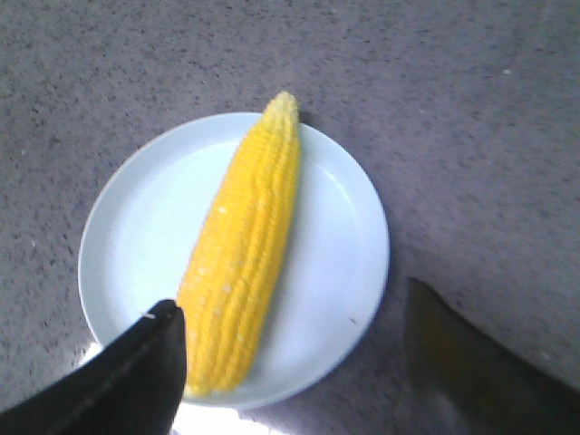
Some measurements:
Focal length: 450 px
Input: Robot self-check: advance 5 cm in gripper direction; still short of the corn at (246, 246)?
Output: yes
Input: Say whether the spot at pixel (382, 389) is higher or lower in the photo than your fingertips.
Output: lower
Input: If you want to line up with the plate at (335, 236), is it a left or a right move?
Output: right
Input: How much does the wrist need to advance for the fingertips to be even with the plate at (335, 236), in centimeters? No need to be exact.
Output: ~16 cm
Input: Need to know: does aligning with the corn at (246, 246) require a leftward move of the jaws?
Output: yes
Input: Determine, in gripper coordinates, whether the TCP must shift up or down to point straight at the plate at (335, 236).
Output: down
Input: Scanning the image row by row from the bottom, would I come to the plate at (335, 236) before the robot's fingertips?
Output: no
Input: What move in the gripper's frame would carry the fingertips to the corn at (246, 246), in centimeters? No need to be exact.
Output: 3 cm to the left, 3 cm down, 11 cm forward
